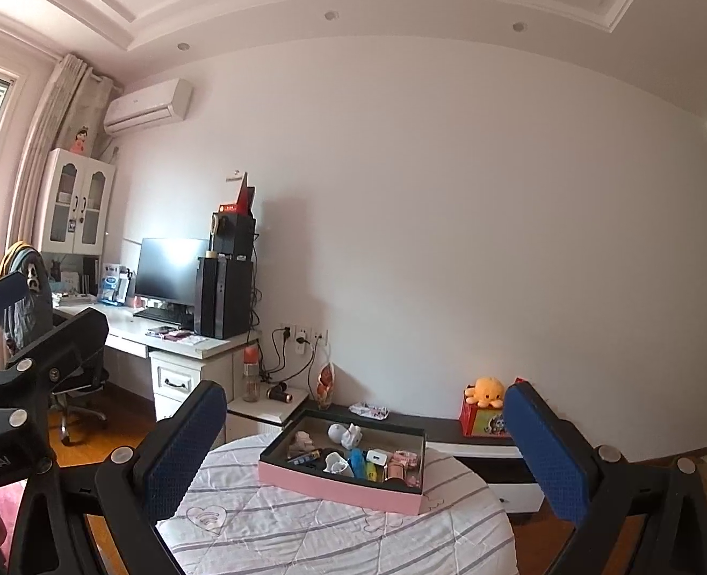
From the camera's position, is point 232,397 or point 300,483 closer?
point 300,483

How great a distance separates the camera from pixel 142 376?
76.98 inches

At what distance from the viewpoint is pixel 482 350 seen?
1565 mm

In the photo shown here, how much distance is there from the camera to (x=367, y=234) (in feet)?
5.474

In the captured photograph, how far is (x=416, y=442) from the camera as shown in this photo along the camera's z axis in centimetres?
67.6

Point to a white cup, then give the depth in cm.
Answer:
(335, 463), 53.6 cm

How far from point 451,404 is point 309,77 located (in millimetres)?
2056

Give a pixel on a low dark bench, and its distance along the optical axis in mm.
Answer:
(449, 431), 1426 mm

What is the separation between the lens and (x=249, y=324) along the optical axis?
168.8 cm

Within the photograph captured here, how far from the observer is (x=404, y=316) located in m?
1.635

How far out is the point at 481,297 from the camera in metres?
1.569

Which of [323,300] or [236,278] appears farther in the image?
[323,300]

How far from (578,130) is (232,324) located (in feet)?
7.199

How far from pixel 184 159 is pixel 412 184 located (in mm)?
1489

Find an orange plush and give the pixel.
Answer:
(485, 389)

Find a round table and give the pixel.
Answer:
[315,557]

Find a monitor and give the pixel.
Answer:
[170,269]

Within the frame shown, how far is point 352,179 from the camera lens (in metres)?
1.684

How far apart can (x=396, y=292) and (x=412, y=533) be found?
1299 mm

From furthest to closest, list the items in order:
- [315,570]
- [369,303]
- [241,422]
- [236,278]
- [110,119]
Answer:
[110,119] > [369,303] > [236,278] > [241,422] > [315,570]

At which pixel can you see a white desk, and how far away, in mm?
[181,342], 1282 mm

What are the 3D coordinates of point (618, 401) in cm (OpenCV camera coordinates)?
(155.7, 67.2, 140.3)

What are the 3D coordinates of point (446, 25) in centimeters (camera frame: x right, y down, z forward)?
(53.8, -155.6, 144.6)
